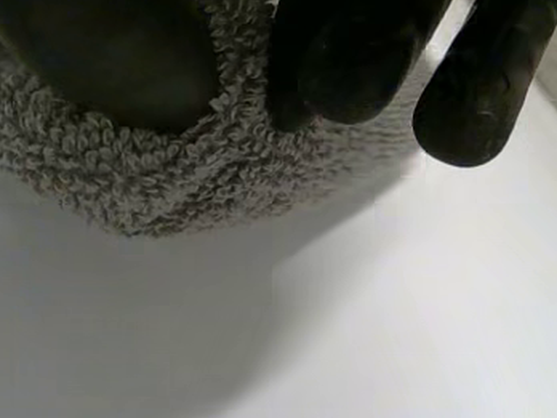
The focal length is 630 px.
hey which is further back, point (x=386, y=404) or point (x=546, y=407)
Point (x=546, y=407)

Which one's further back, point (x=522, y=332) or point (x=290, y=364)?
Point (x=522, y=332)

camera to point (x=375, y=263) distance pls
233mm

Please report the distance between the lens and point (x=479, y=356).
241mm

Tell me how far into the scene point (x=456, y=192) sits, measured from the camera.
323mm

